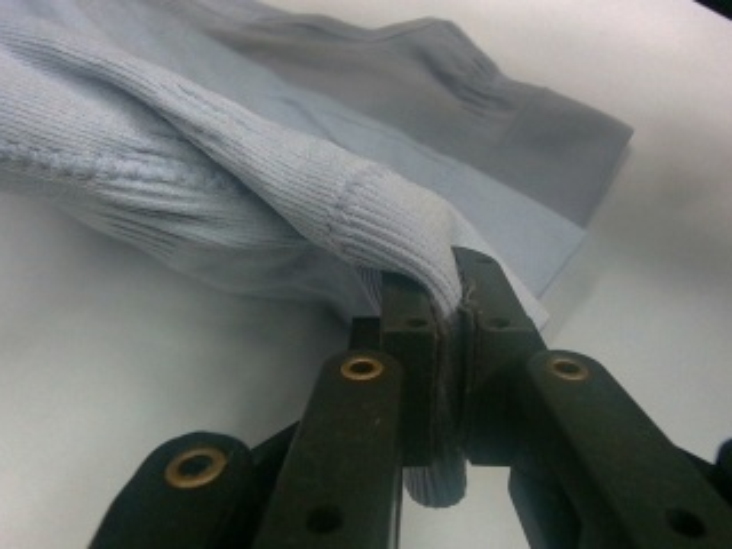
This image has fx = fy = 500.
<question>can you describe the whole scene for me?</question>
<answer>a black two-jaw gripper reaches in from the bottom of the frame and pinches a ribbed part of a light blue-grey piece of fabric. the rest of the fabric lies rumpled and folded across a plain whitish surface. the view is a bit soft and dim.</answer>
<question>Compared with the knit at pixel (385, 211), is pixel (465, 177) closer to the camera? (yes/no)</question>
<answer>No.</answer>
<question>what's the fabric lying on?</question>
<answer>a plain whitish surface</answer>
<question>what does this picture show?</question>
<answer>a black gripper holding a pinched bit of light blue-grey fabric over a pale surface.</answer>
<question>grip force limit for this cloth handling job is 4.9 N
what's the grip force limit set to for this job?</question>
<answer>the grip force limit is 4.9 N.</answer>
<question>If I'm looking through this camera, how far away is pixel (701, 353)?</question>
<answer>Around 207 mm.</answer>
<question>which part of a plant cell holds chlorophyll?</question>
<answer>chlorophyll is found in the chloroplasts.</answer>
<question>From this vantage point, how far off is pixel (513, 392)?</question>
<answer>Around 78 mm.</answer>
